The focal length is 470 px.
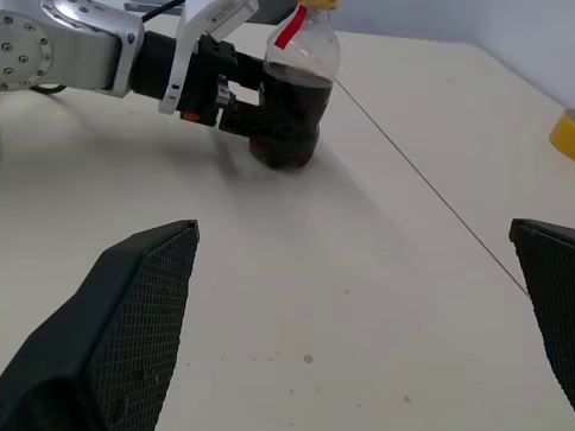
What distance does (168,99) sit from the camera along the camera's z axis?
34.7cm

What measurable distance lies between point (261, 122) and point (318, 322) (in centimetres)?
16.5

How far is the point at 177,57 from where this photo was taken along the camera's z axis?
1.082ft

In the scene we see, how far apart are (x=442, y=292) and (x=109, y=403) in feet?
0.99

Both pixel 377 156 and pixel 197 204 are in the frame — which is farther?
pixel 377 156

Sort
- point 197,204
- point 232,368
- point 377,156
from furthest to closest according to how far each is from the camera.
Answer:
point 377,156, point 197,204, point 232,368

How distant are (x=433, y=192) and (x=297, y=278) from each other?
18.3cm

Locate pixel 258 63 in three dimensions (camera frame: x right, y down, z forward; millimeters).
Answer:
(-23, -120, 366)

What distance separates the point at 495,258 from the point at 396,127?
203mm

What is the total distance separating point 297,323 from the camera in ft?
0.95

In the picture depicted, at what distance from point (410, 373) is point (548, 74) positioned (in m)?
0.63

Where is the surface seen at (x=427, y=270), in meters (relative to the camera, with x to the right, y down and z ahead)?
(0.104, 0.041, 0.349)

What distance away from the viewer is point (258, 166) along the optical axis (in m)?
0.41

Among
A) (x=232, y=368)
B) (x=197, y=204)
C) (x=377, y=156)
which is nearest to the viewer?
(x=232, y=368)

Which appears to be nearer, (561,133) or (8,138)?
(8,138)

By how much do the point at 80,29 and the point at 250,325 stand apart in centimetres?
22.4

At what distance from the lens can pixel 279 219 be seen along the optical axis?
0.36m

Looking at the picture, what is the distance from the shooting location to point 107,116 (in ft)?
1.36

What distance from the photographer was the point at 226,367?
258 mm

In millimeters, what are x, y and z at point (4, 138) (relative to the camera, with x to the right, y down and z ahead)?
(-217, -60, 364)

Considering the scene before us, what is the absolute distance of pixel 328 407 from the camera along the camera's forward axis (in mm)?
251

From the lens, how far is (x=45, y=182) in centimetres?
33.5

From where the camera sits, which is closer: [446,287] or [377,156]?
[446,287]
